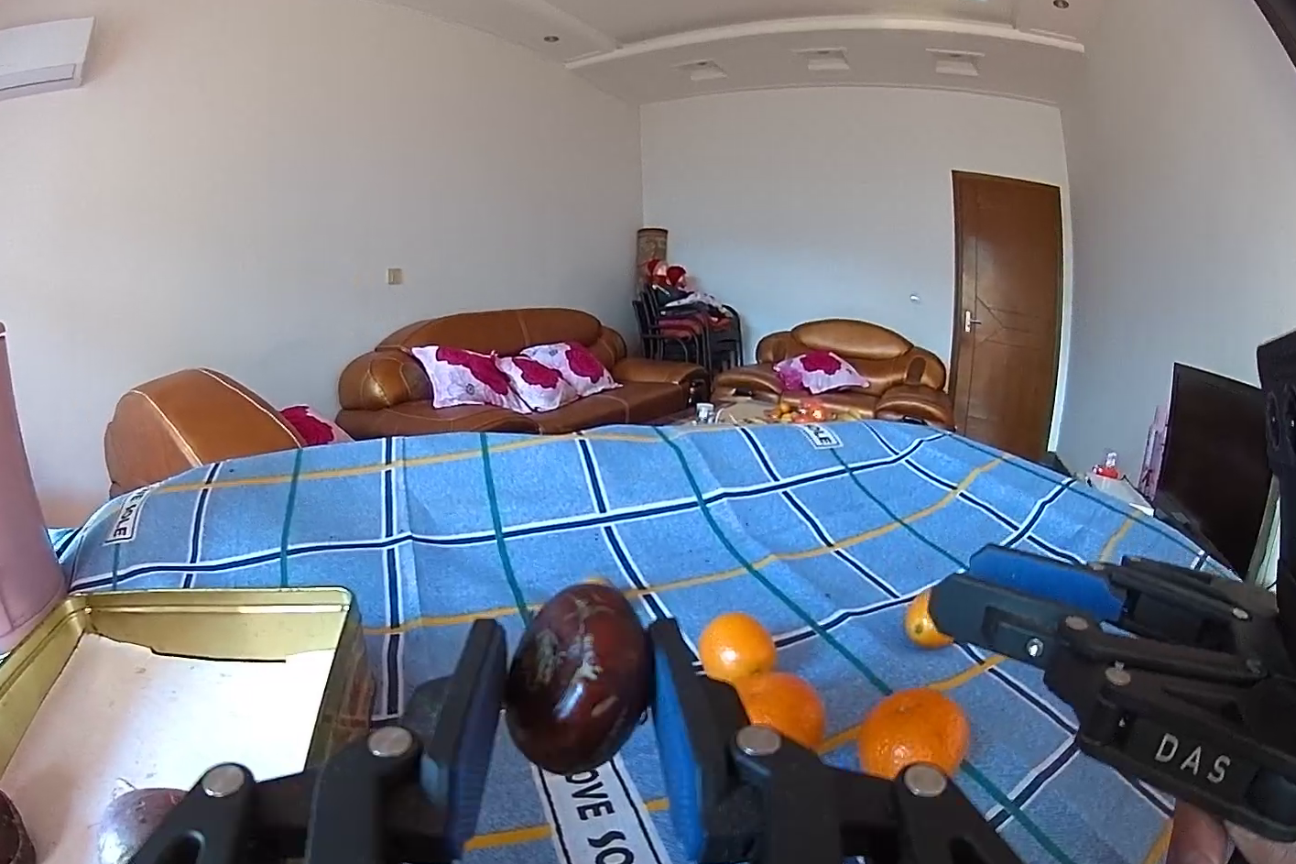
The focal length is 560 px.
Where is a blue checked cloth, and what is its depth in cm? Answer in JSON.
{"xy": [773, 508], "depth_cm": 42.3}
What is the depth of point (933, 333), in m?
3.330
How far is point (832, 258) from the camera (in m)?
3.589
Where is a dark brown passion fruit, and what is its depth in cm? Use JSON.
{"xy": [580, 682], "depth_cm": 10.0}
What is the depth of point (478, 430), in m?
2.233
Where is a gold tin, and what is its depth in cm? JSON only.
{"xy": [223, 600], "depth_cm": 24.6}
